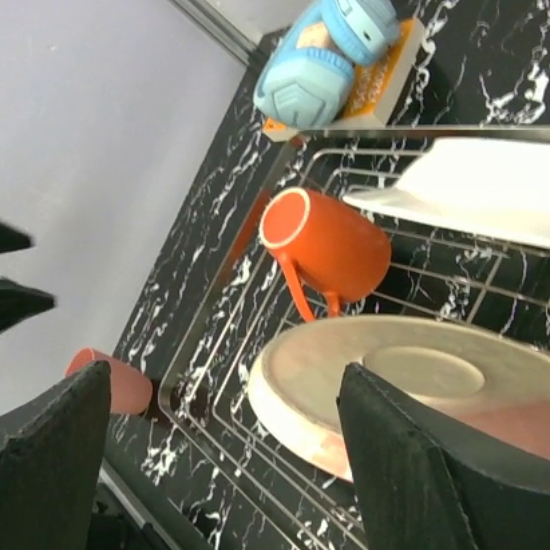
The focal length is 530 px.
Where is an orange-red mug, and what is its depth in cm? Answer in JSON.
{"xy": [325, 246], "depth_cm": 43.7}
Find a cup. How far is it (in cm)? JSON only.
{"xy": [130, 384], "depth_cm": 70.5}
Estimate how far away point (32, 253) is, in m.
0.829
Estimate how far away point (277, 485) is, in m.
0.513
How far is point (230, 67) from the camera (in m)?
0.940
